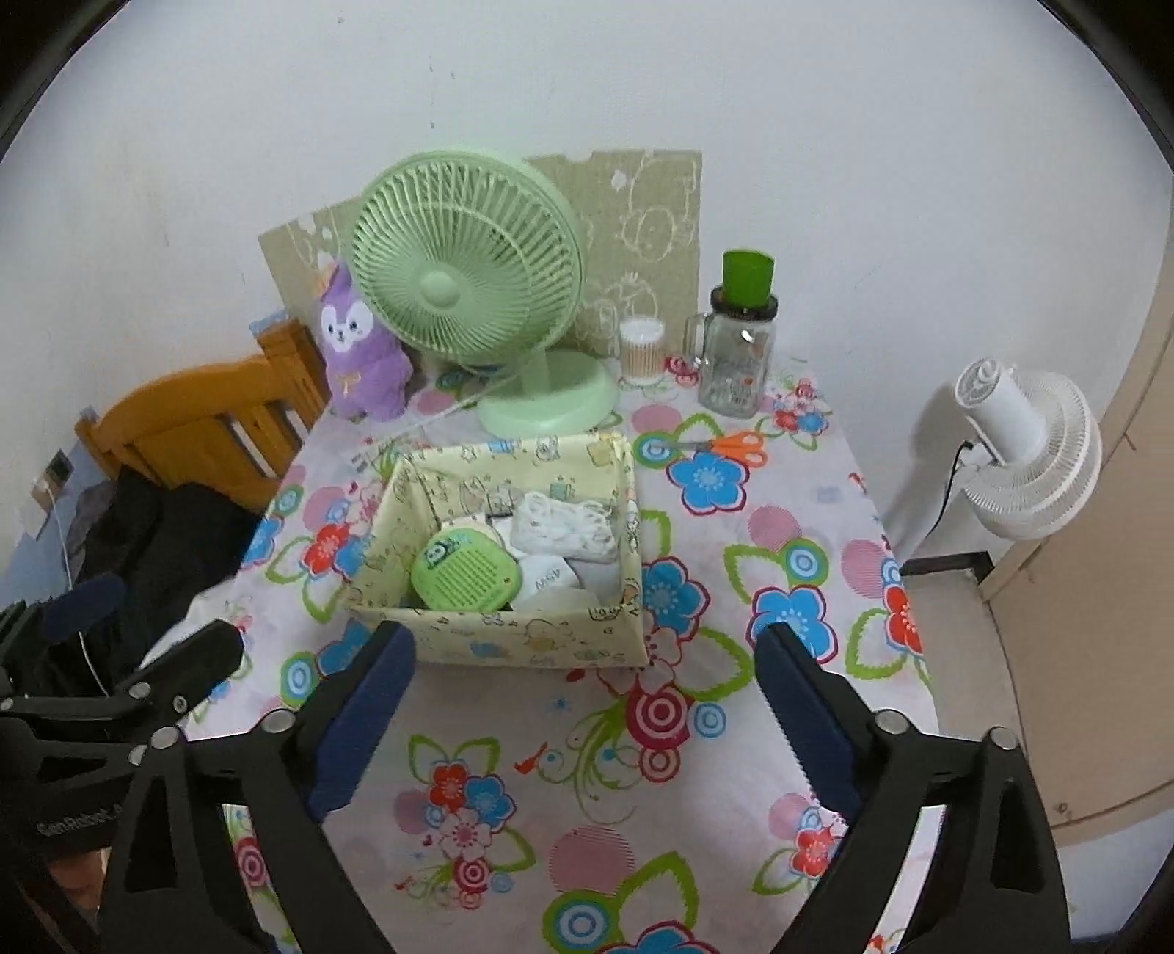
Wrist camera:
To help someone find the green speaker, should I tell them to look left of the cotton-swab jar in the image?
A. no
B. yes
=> B. yes
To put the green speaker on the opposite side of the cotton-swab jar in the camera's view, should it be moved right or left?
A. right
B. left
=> A. right
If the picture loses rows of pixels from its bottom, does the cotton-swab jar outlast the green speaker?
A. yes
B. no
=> A. yes
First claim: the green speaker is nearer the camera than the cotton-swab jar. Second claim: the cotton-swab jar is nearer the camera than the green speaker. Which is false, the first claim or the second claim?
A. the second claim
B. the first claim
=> A. the second claim
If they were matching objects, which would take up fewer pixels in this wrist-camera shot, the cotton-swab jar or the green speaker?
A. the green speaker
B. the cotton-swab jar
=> B. the cotton-swab jar
